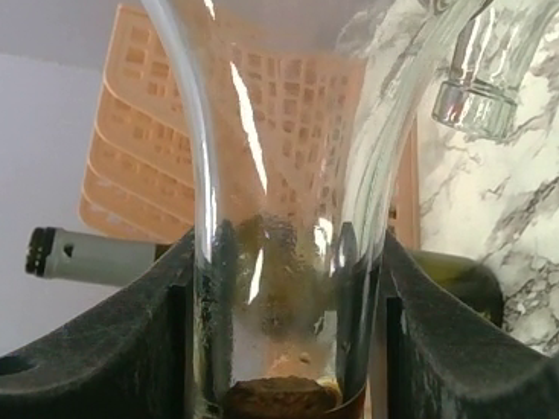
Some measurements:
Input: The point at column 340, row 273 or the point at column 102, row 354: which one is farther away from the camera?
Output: the point at column 340, row 273
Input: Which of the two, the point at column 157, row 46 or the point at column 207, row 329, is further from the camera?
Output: the point at column 157, row 46
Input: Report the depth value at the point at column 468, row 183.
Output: approximately 49.5 centimeters
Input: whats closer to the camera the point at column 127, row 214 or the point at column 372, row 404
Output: the point at column 372, row 404
